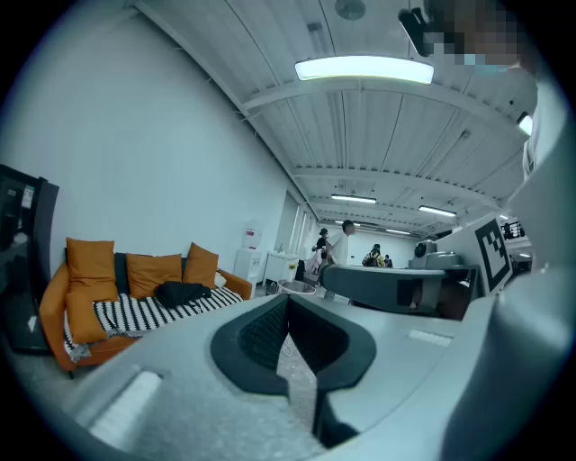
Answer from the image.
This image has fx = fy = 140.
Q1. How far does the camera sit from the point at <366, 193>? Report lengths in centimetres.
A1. The estimated depth of the point at <366, 193> from the camera is 339.0 cm.

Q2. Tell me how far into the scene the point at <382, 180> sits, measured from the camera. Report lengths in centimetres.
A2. The point at <382, 180> is at a depth of 235.9 cm.

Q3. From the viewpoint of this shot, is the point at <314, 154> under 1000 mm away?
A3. No.

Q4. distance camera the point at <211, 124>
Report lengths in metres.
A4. Looking through the camera, the point at <211, 124> is about 1.266 m away.

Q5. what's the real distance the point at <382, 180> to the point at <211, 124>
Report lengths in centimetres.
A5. The direct distance between the point at <382, 180> and the point at <211, 124> works out to 306.2 cm.

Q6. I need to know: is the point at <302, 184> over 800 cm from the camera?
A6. No.

